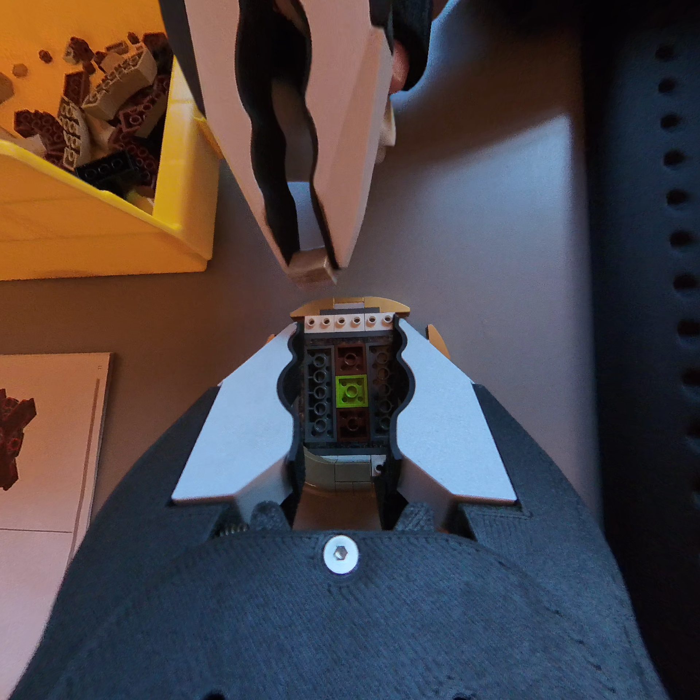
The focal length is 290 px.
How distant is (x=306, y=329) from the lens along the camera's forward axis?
0.499ft

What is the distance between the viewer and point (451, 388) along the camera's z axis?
0.299ft

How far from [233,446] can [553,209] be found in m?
0.201

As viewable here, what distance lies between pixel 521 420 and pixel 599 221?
4.49 inches

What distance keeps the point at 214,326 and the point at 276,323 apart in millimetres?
38

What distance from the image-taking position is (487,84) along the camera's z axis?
185 millimetres

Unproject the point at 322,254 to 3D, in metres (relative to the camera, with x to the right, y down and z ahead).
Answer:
(-0.010, -0.034, 0.105)

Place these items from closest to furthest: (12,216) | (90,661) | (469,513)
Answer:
(90,661) < (469,513) < (12,216)

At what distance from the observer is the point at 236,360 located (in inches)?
6.60

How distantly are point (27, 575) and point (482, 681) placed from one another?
231 mm

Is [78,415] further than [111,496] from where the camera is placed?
Yes

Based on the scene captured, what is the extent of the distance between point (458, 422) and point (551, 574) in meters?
0.035

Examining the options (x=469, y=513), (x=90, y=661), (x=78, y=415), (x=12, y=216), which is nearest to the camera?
(x=90, y=661)

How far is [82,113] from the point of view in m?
0.195

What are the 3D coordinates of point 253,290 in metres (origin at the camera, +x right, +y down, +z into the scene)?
(-0.057, -0.036, 0.175)

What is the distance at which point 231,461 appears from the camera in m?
0.070

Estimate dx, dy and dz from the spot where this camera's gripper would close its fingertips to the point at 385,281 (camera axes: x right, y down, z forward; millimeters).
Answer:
(21, -25, 15)

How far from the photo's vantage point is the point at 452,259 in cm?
16.7

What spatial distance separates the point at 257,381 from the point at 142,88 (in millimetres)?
232

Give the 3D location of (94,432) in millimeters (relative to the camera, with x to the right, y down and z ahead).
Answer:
(-144, 46, 165)

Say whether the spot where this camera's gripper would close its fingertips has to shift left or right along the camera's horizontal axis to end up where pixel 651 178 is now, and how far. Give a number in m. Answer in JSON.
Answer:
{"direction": "right", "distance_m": 0.147}

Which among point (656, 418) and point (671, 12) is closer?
point (656, 418)

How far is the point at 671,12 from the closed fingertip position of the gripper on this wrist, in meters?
0.241

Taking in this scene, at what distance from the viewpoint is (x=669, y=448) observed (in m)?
0.121

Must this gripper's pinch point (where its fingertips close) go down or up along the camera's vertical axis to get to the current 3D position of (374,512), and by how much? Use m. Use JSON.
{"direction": "down", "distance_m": 0.095}

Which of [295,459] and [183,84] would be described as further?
[183,84]

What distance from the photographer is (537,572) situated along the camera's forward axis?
5.1cm
